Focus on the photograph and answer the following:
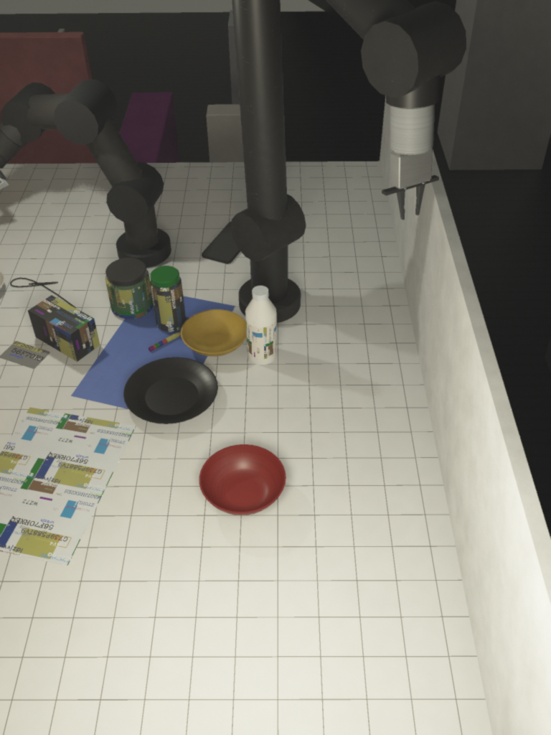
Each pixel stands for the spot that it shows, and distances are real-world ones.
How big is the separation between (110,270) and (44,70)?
2.008 meters

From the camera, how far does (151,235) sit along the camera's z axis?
171.9 centimetres

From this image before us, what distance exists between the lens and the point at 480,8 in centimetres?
324.2

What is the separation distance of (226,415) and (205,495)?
0.218 metres

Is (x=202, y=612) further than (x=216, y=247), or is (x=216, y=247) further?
(x=216, y=247)

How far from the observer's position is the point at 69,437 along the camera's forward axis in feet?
4.501

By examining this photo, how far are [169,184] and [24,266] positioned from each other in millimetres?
462

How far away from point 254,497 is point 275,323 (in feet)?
1.162

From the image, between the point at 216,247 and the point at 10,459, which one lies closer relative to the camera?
the point at 10,459

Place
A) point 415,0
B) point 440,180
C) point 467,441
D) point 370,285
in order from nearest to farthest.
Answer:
point 467,441 < point 440,180 < point 370,285 < point 415,0

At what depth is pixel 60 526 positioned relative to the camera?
123.4 centimetres

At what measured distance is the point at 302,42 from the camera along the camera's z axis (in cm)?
497.3

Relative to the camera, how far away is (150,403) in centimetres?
142.6

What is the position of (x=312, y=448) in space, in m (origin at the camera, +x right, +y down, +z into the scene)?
(0.065, 0.143, 1.348)

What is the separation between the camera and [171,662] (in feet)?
3.505

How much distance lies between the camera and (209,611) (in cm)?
112.5

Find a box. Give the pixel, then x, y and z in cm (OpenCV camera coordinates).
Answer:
[64, 327], at (-40.8, -7.7, 148.0)

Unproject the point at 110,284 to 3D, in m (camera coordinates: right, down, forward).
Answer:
(-0.336, -0.168, 1.558)
